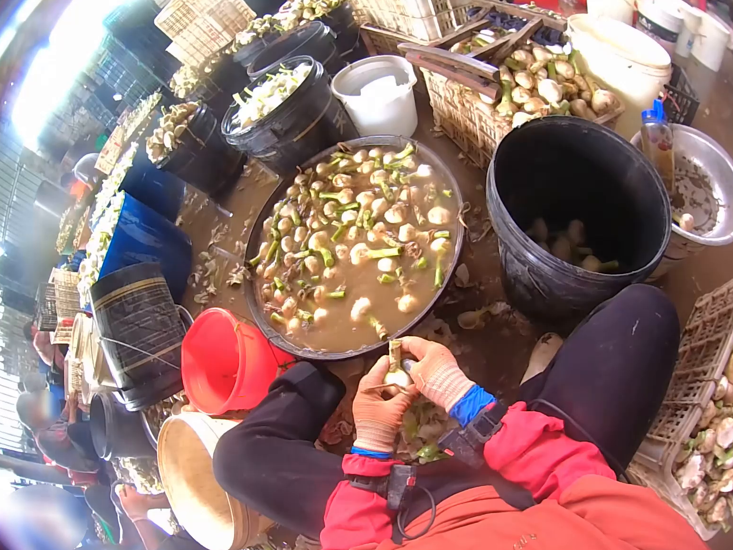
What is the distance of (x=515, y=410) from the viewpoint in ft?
1.02

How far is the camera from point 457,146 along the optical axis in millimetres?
876

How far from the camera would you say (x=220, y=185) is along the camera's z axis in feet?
4.19

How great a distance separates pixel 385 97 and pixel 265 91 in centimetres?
38.9

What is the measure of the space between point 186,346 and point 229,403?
25.1 centimetres

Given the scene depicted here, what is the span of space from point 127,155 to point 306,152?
1324 mm

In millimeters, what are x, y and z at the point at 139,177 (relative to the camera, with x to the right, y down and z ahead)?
(-1722, -735, 1633)

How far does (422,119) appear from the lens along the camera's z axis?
0.95 metres

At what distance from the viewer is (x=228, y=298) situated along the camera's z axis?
3.422 ft

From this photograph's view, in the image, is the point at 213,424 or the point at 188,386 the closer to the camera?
the point at 213,424

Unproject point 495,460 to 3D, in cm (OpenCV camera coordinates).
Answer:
(15.7, 23.1, 28.6)

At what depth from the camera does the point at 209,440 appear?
413mm

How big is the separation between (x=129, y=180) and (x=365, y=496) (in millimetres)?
2362

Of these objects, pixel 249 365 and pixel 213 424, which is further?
pixel 249 365

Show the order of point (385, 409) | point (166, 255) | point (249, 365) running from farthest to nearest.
point (166, 255)
point (249, 365)
point (385, 409)

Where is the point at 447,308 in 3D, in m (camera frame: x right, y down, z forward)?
(0.200, 0.081, 0.706)

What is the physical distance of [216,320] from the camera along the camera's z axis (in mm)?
711

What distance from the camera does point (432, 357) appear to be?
1.262 ft

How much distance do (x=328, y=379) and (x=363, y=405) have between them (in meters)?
0.24

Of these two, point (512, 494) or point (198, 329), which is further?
point (198, 329)

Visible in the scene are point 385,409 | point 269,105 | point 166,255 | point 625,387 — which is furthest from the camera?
point 166,255

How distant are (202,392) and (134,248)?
0.76m

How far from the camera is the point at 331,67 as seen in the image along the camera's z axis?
0.96 m
